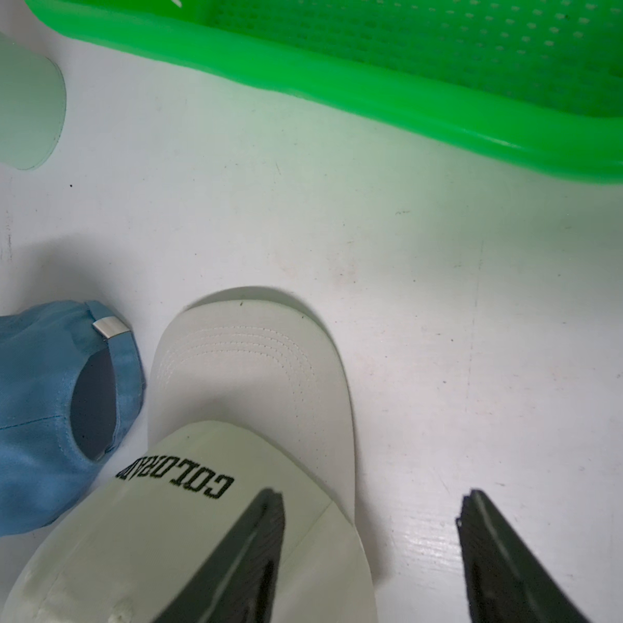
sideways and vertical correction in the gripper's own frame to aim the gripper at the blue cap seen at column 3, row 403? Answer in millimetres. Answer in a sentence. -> To center the blue cap seen at column 3, row 403 on the tool axis, the gripper moves 228 millimetres left and 59 millimetres down.
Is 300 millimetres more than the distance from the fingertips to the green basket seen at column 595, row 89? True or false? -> true
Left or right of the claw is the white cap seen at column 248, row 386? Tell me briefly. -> Left, that's it.
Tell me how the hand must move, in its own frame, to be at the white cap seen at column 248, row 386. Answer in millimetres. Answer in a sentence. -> Move the gripper 84 millimetres left, 68 millimetres down and 136 millimetres forward.
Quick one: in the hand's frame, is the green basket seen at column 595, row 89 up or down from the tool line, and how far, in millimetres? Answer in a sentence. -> You'd move 102 millimetres up.
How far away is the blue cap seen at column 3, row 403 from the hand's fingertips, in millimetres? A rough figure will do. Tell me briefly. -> 259 millimetres.
